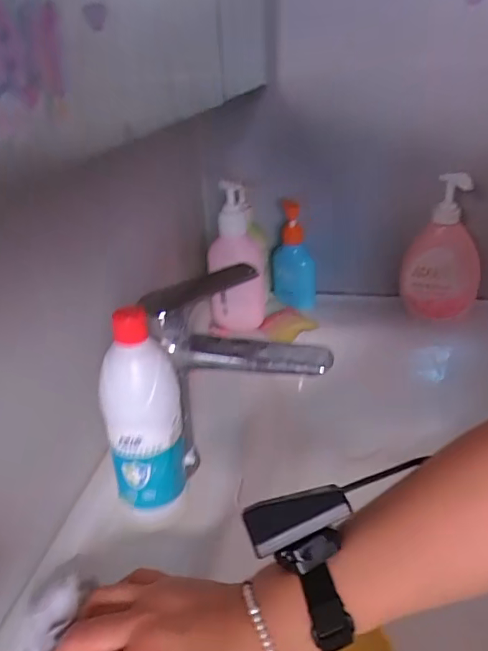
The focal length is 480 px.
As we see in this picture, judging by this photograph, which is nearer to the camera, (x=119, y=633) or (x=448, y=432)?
(x=119, y=633)

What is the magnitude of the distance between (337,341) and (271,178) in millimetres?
362

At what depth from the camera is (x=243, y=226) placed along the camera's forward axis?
0.69 m

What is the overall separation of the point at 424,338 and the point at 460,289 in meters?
0.09

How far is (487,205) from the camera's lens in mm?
684

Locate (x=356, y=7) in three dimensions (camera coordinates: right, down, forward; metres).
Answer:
(0.094, -0.263, 0.397)

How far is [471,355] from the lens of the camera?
70.9 cm

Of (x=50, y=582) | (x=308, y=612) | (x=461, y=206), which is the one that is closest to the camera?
(x=308, y=612)

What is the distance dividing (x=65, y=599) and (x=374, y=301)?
0.61 meters

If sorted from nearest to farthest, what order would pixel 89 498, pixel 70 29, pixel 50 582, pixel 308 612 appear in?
pixel 308 612, pixel 50 582, pixel 89 498, pixel 70 29

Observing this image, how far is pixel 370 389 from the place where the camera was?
72.3cm

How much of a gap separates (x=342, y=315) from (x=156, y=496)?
1.481ft

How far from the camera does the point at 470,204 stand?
672 millimetres

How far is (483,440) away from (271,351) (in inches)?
6.77

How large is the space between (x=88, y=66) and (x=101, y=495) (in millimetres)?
717

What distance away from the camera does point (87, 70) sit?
2.735 ft

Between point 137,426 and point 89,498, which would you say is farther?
point 89,498

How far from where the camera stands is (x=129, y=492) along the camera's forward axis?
1.316 feet

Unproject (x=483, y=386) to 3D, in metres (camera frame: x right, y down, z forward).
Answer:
(0.352, 0.090, 0.705)

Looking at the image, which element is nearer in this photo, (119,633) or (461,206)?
(119,633)

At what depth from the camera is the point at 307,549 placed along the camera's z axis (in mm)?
309

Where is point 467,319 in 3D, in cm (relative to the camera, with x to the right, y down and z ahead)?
(33.7, -0.9, 72.4)

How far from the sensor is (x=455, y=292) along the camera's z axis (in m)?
0.72
